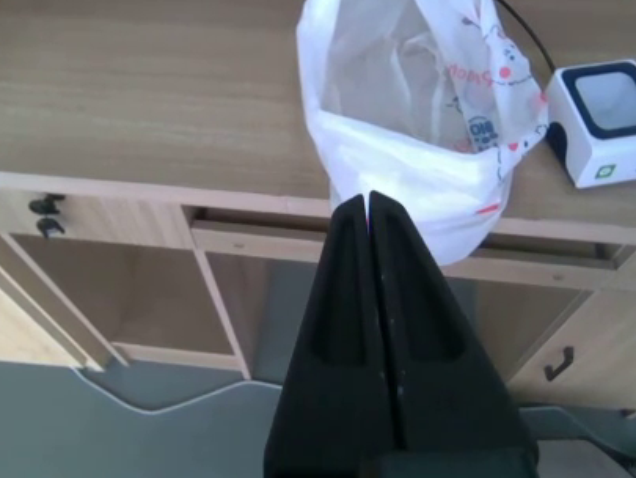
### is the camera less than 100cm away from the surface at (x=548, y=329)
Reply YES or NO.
YES

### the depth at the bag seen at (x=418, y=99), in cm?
Roughly 51.8cm

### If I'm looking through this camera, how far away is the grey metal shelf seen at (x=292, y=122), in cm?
Not in this picture

